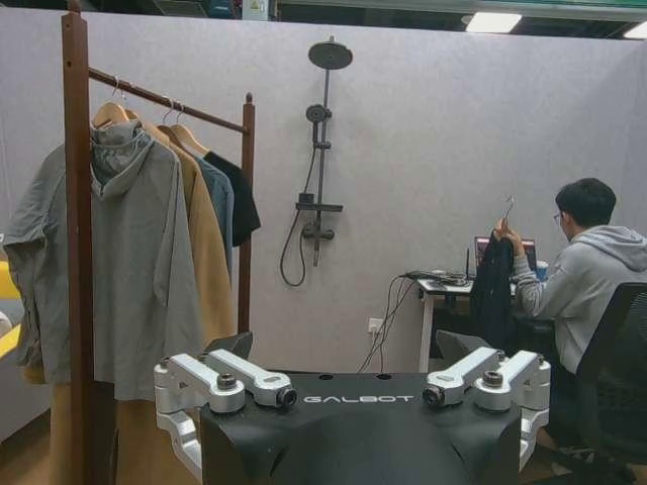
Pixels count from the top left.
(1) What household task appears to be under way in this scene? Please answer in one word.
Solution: Laundry
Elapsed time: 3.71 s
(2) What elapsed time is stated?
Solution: 3.71 seconds
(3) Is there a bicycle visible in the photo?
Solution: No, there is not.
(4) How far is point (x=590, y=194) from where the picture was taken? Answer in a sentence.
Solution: It's 5.1 feet away.
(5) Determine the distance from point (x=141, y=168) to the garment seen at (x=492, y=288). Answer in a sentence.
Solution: It comes to 4.4 feet.
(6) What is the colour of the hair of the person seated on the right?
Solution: The person's hair is black.
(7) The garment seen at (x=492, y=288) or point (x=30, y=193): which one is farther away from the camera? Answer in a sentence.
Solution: It's the garment seen at (x=492, y=288).
